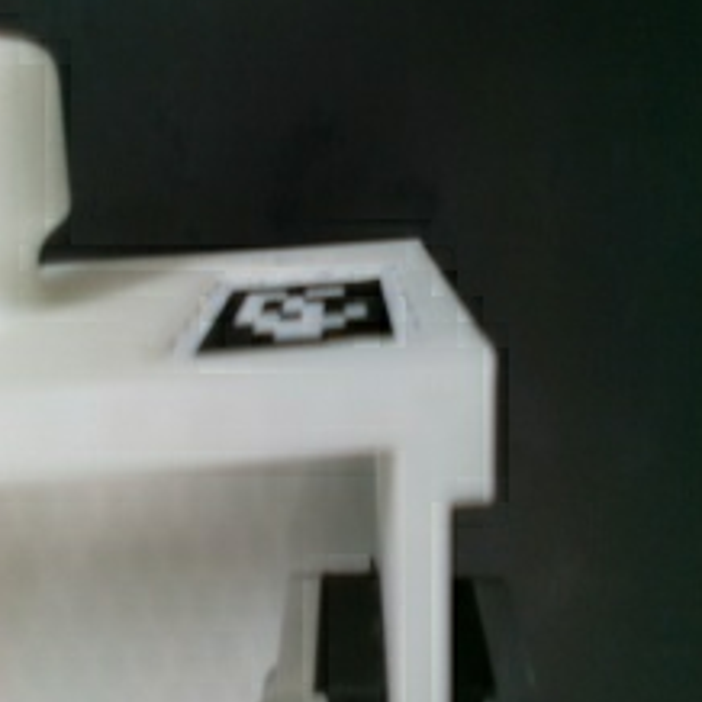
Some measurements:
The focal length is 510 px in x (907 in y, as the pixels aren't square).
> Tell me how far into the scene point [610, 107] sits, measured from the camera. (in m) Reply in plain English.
The estimated depth of point [610, 107] from the camera is 0.125 m.
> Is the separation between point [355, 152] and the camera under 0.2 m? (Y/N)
Y.
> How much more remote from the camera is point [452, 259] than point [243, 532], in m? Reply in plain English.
The distance from the camera to point [452, 259] minus the distance to point [243, 532] comes out to 0.042 m.
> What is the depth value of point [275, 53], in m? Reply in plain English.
Point [275, 53] has a depth from the camera of 0.121 m.
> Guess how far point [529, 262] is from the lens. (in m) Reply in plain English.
The distance between the lens and point [529, 262] is 0.131 m.
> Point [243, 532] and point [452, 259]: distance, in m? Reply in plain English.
Taking depth into account, point [243, 532] and point [452, 259] are 0.069 m apart.
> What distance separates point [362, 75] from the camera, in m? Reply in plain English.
Looking through the camera, point [362, 75] is about 0.122 m away.
